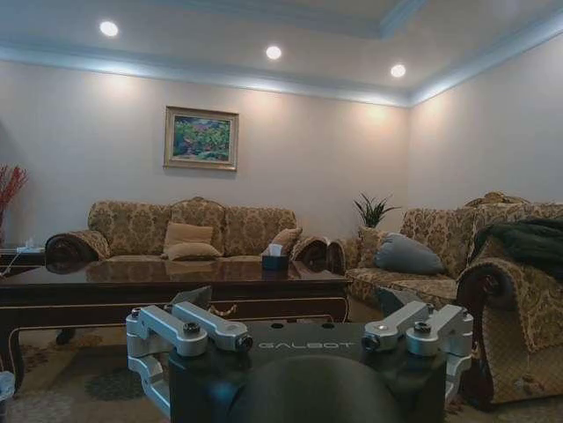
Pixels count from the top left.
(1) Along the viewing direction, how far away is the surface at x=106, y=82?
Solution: 356.6 centimetres
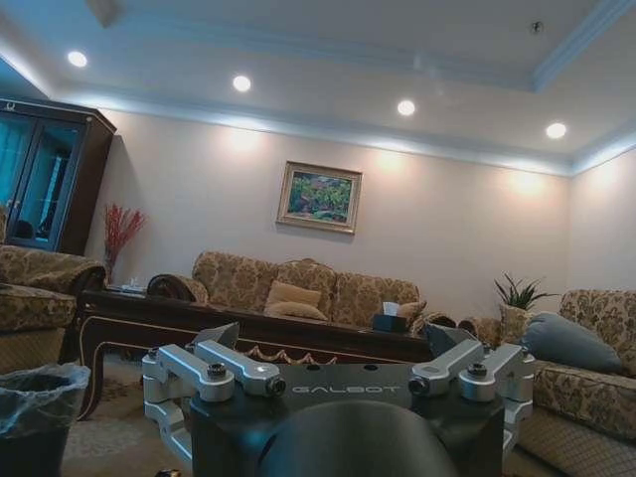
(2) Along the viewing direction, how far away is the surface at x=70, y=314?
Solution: 210.2 centimetres
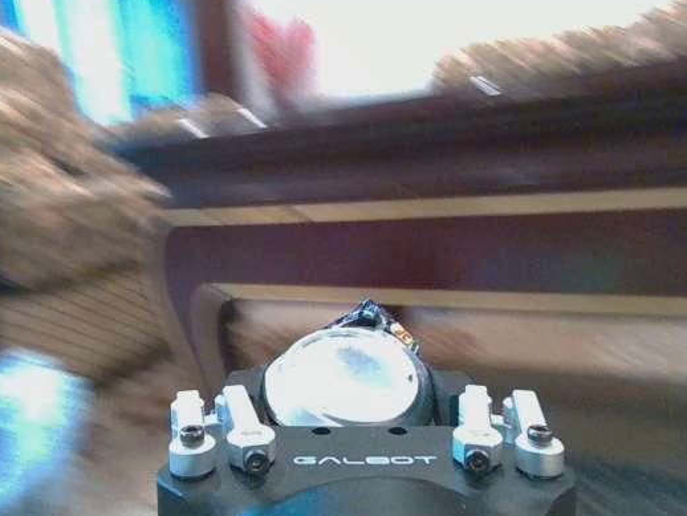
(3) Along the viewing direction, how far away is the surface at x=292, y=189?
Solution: 53.9 centimetres
